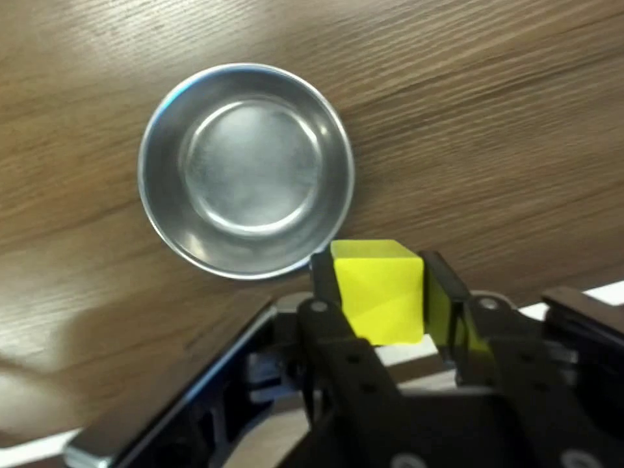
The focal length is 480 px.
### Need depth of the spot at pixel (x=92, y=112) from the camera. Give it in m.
0.297 m

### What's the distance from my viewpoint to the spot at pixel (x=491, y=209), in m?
0.313 m

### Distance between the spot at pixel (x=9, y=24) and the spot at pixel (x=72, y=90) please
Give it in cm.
5.1 cm

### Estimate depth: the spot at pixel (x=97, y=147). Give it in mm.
302 mm

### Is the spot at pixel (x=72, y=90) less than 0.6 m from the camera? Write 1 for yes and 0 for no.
1

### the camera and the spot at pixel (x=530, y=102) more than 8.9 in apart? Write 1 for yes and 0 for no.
1

